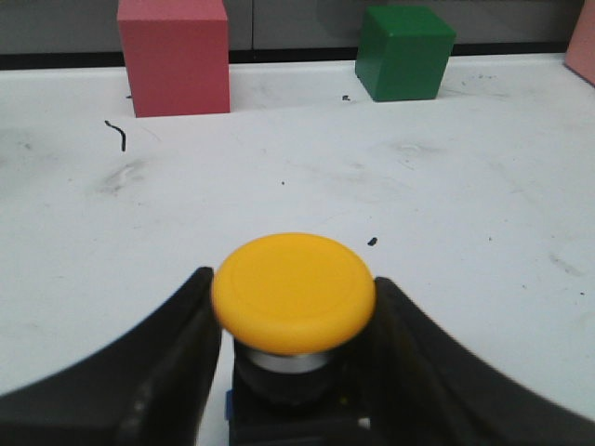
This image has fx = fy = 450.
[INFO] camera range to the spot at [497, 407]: 6.5 cm
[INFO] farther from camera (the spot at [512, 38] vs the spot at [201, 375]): the spot at [512, 38]
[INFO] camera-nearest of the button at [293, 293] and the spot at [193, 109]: the button at [293, 293]
